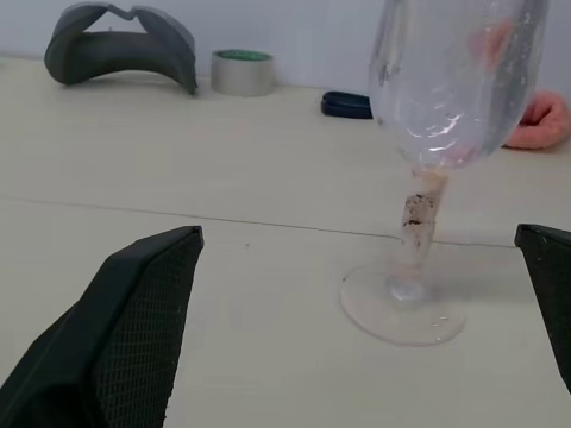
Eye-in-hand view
How much more depth does the spot at (539,137) have than the spot at (514,35)? Round it.
35 centimetres.
which of the spot at (113,259) and the spot at (499,81) does the camera see from farther away
The spot at (499,81).
Range to the spot at (312,288)? Round it.
28 centimetres.
does the spot at (244,55) sit closer to the lens than the spot at (543,109) does
No.
